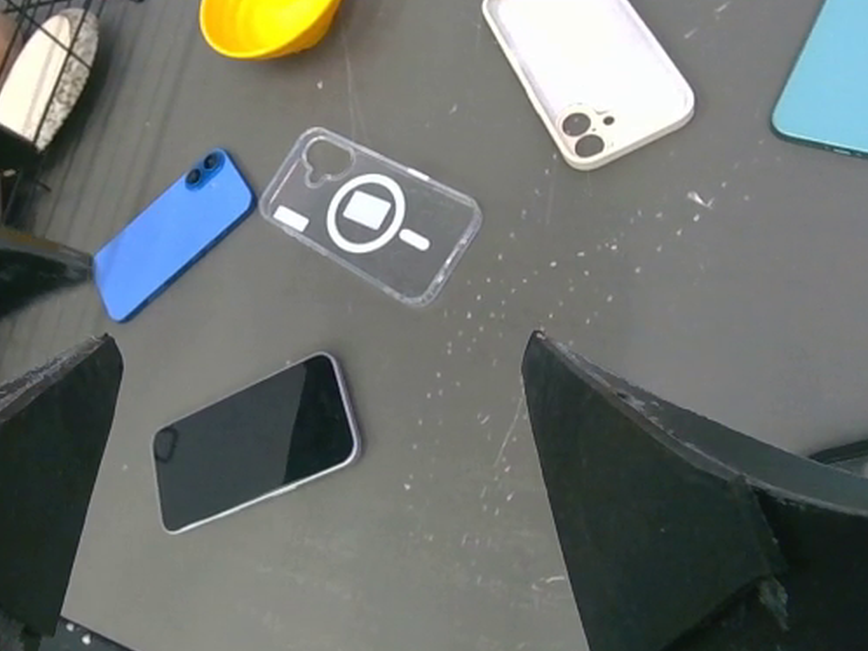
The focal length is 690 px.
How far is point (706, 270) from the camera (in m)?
0.347
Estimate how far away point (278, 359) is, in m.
0.446
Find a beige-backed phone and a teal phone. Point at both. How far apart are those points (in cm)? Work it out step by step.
Beige-backed phone: pixel (586, 54), depth ≈ 41.7 cm
Teal phone: pixel (844, 33), depth ≈ 35.2 cm
Gap across the image ≈ 11.2 cm
Depth gap = 41.7 − 35.2 = 6.5 cm
Straight-line distance = √(gap across the image² + depth gap²) = √(11.2² + 6.5²) = 12.9 cm
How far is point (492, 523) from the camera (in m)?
0.352
